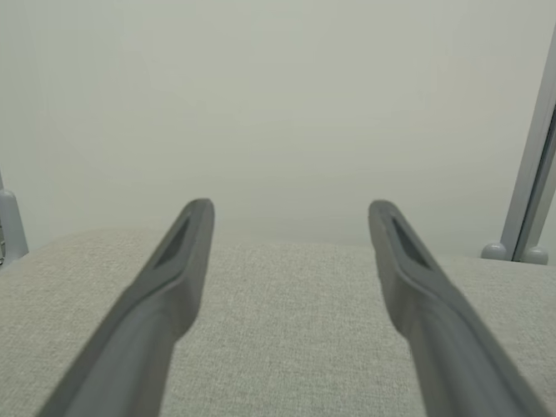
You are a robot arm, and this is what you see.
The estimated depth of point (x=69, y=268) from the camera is 42 cm.
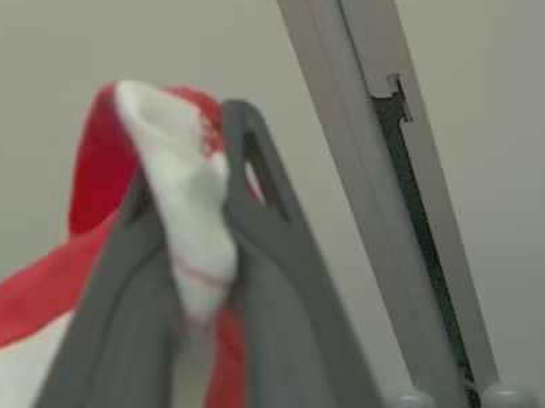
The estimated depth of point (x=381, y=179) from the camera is 48 cm.
